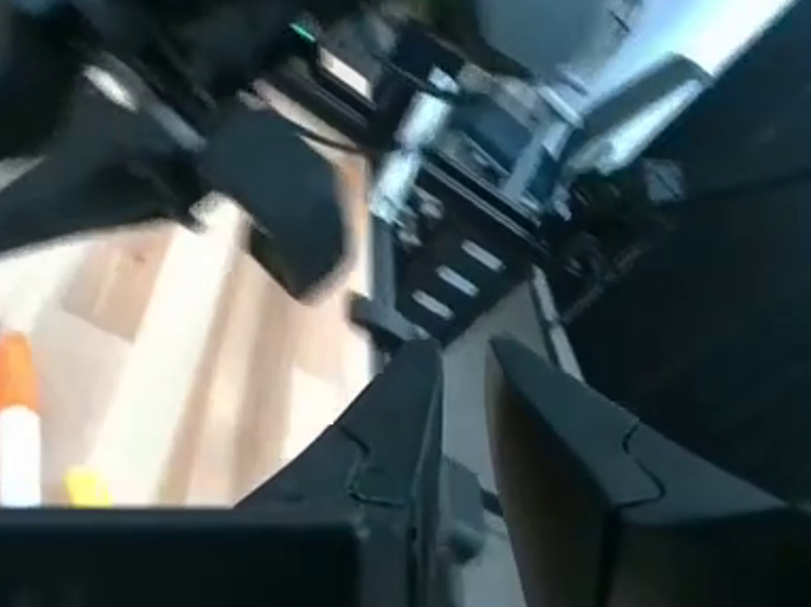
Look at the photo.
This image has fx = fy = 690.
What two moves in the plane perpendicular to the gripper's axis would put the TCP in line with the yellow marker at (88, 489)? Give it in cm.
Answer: Move the gripper 13.0cm to the left and 11.6cm down.
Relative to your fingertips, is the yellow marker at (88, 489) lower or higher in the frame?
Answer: In the frame, the yellow marker at (88, 489) appears lower than the fingertips.
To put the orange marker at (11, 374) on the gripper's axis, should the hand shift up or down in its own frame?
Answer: Shift down.
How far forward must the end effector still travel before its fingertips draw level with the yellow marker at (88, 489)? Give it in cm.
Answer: 11.5cm from the fingertips.
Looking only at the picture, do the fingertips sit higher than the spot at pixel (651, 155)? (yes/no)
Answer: No.
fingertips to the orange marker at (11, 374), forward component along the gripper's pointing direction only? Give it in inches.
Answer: Approximately 5.4in.
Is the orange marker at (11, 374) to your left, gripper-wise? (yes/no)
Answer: yes
